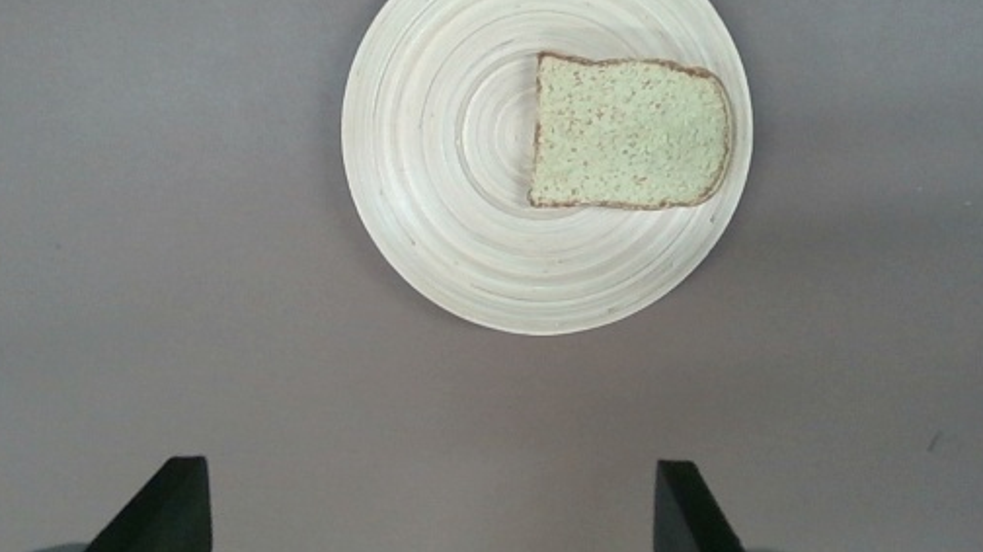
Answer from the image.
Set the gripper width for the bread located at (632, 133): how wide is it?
Approx. 0.140 metres
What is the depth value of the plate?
Approx. 0.588 metres
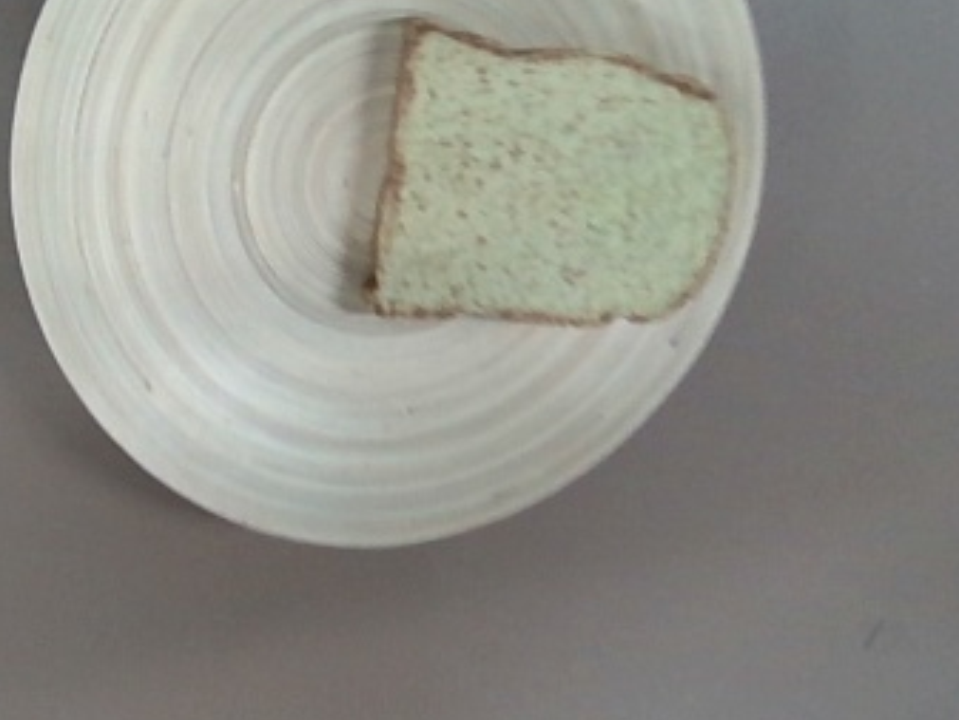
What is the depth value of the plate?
Approx. 0.417 metres
